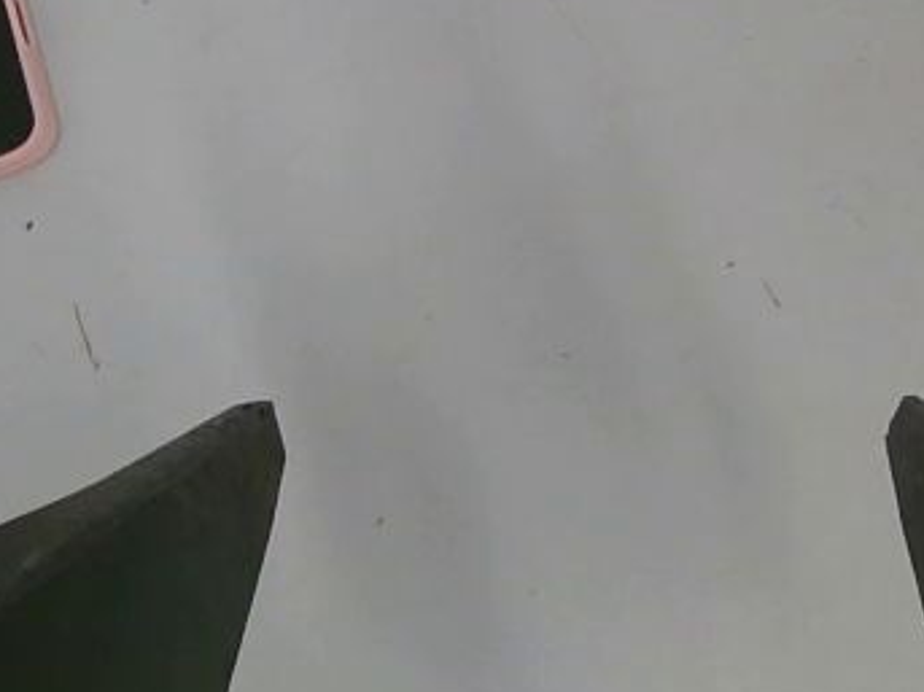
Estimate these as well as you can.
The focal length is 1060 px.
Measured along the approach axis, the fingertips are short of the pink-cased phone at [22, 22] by 24.0 cm.
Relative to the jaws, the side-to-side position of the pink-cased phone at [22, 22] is 21.0 cm left.
